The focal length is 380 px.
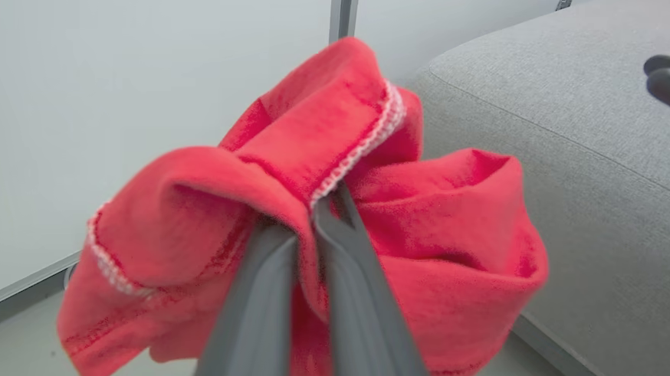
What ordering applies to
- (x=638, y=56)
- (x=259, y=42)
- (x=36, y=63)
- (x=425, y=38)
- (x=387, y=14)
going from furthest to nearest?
1. (x=425, y=38)
2. (x=387, y=14)
3. (x=259, y=42)
4. (x=638, y=56)
5. (x=36, y=63)

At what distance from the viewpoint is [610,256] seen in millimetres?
367

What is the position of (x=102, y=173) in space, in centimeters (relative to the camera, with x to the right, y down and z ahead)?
(-32.3, -1.9, 50.4)

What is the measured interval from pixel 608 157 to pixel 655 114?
7.9 centimetres

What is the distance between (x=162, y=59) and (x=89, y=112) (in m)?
0.114

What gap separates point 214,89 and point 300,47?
0.172 metres

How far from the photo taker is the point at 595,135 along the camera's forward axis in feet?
1.222

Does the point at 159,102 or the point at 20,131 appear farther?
the point at 159,102

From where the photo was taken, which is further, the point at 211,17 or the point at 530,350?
the point at 530,350

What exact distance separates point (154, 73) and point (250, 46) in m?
0.151

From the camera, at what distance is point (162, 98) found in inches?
19.85

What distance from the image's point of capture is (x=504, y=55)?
1.578 feet

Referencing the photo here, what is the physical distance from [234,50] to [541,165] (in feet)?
1.419

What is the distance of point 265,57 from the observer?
0.589m

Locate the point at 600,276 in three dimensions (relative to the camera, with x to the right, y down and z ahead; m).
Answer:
(0.256, 0.085, 0.379)

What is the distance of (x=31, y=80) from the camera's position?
0.383 m

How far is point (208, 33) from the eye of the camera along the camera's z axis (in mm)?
497

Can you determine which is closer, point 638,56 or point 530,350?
point 638,56

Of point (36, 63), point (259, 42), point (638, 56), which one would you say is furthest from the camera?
point (259, 42)

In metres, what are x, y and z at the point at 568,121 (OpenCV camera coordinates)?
(0.240, -0.069, 0.389)

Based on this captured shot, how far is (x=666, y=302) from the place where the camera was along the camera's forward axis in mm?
342

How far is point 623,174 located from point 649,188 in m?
0.022

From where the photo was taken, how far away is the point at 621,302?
1.227ft
